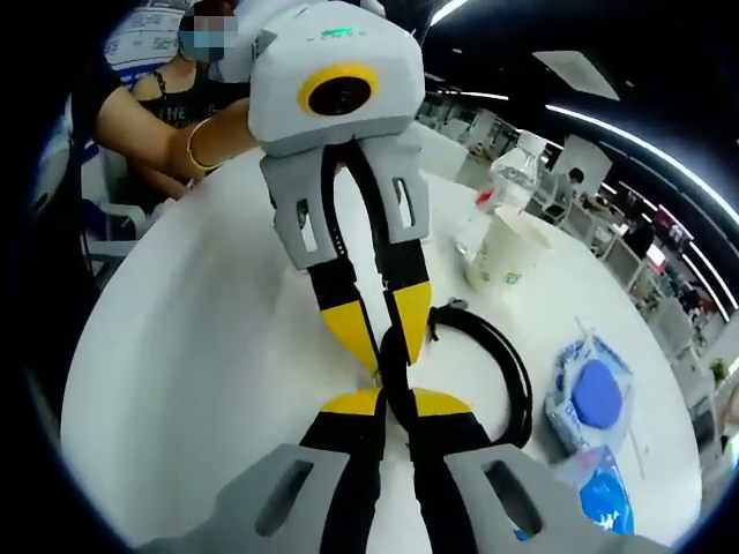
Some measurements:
**Which object has the greater depth, the white table at pixel (196,346) or the paper cup at pixel (504,266)? Tell me briefly.**
the paper cup

**What's the depth of point (431,254) in this frame in centimeters? No need to be exact. Tell me briefly.**
29 cm or so.

**Estimate the distance between the camera and point (304,128). (in centimeters) No need to be exact. Tell me briefly.**
Approximately 8 cm.

**Based on this photo, what's the distance between point (304,128) and the paper cup at pixel (504,266) in centimeters? No need to be exact. Tell me briefly.**
approx 21 cm

**Which is farther away in this picture, point (547,161) or point (195,259)? Tell me briefly.**
Point (547,161), it's more distant.

**How far off is the white table at pixel (196,346) from point (390,481) in centimeters? No need to be exact. Tell me briefly.**
Estimated: 15 cm.

**From this vantage point, how far off is point (552,266) in centimeters? No need to be exact. Tell me briefly.**
43 cm.

**So which is further, point (255,177) or point (390,481)? Tell me briefly.**
Point (255,177) is further.

